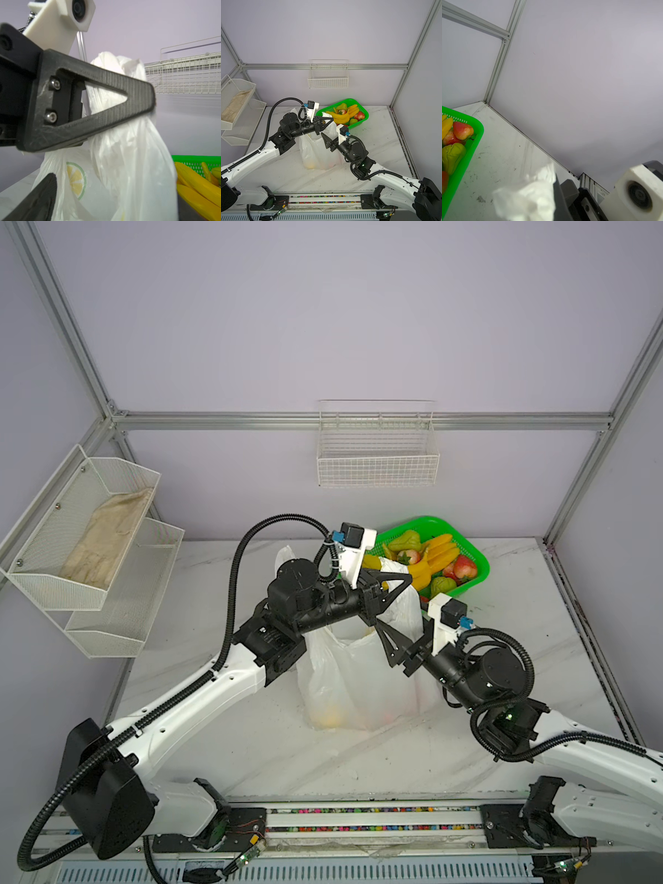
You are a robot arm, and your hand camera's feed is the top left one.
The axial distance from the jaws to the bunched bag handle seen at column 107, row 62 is 0.031 m.
